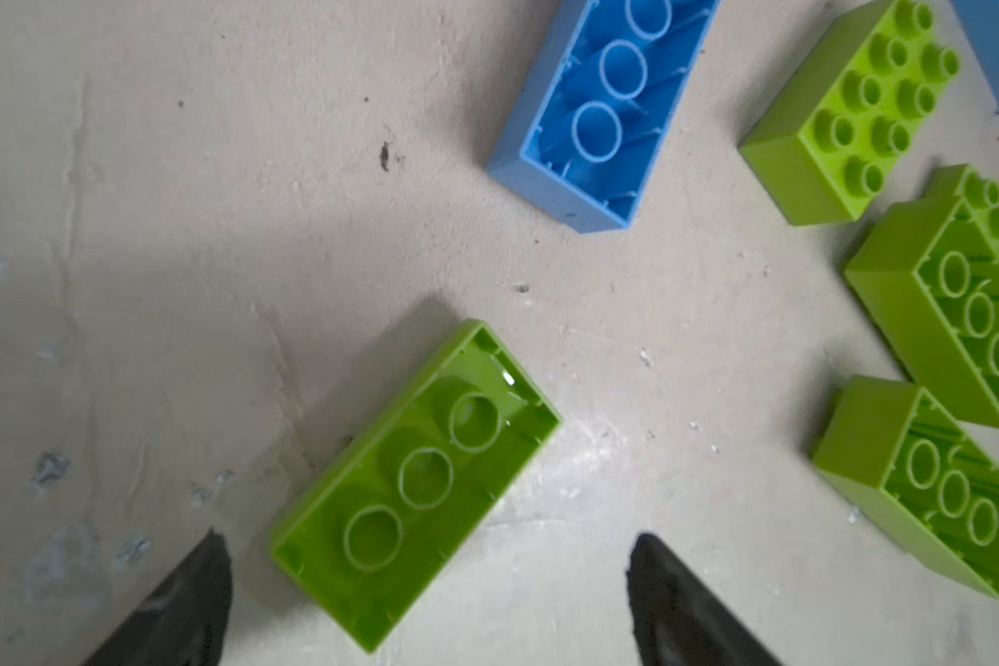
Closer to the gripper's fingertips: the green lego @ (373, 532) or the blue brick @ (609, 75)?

the green lego

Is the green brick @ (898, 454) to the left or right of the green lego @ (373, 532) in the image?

right

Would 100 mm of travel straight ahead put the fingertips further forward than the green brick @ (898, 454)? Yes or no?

yes

